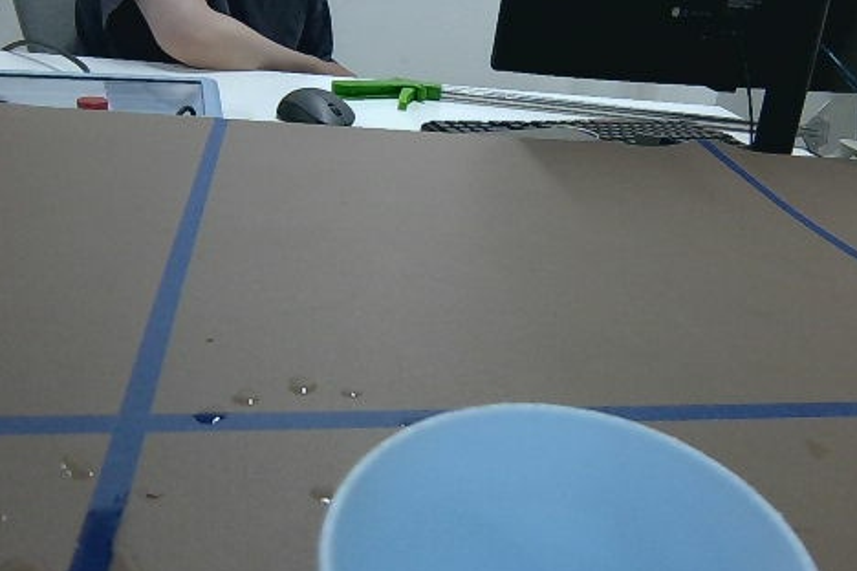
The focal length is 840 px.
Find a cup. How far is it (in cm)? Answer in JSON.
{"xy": [539, 551], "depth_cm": 16.9}
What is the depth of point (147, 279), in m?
0.383
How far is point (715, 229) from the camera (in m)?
0.537
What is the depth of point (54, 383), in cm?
30.0
